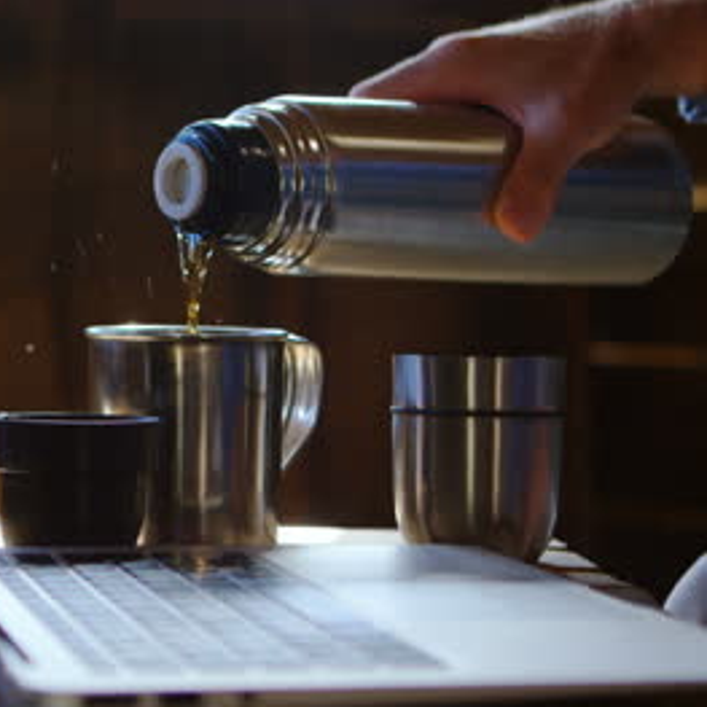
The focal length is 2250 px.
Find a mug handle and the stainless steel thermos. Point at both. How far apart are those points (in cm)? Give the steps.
Mug handle: pixel (299, 393), depth: about 104.8 cm
Stainless steel thermos: pixel (418, 194), depth: about 101.5 cm
Gap across the image: about 10.3 cm
Depth gap = 104.8 - 101.5 = 3.3 cm
Distance = sqrt(gap across the image^2 + depth gap^2) = sqrt(10.3^2 + 3.3^2) = 10.8 cm
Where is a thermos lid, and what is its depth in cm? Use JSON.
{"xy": [477, 385], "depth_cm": 101.5}
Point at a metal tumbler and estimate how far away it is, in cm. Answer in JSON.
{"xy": [211, 423], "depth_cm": 100.7}
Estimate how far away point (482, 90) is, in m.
1.046
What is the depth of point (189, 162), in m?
0.976
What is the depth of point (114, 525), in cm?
97.0
